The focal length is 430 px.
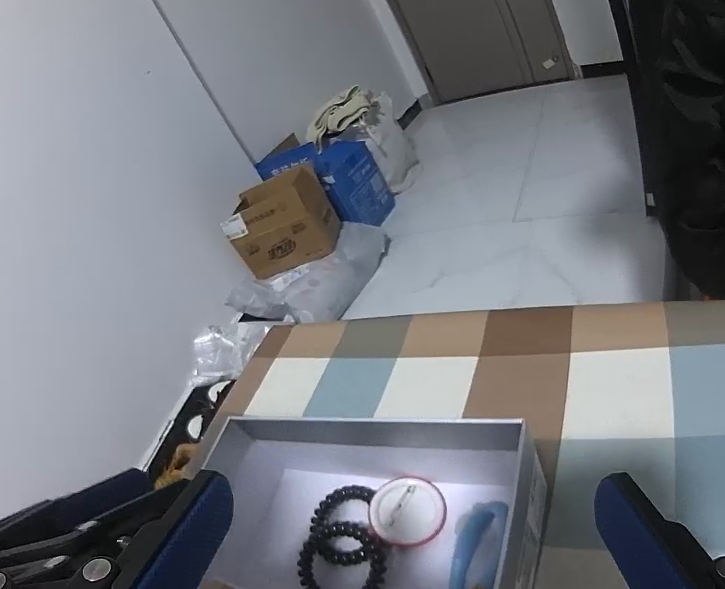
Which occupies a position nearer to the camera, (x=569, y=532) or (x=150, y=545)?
(x=150, y=545)

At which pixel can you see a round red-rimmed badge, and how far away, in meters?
(408, 512), 0.210 meters

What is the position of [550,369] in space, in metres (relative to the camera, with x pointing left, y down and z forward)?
(-0.116, 0.045, 0.247)

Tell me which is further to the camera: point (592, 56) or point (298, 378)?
point (592, 56)

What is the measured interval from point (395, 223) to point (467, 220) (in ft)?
0.885

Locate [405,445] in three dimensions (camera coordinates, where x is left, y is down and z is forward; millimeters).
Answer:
(-20, 75, 206)

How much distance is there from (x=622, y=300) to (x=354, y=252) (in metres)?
0.715

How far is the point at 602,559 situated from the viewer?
14.8 cm

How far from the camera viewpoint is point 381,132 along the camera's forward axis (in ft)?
4.885

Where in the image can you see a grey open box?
[535, 480]

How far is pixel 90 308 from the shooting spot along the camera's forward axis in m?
0.912

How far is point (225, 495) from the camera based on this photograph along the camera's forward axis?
99 millimetres

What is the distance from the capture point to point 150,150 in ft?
3.476

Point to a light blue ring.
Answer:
(470, 545)

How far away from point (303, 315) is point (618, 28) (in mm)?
989

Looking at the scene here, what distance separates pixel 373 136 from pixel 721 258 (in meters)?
1.277

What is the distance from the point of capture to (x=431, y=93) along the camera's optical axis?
237.5 cm

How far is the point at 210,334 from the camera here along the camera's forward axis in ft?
3.660

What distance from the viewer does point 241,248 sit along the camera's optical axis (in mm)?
1205

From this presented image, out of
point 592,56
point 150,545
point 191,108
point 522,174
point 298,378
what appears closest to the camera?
point 150,545
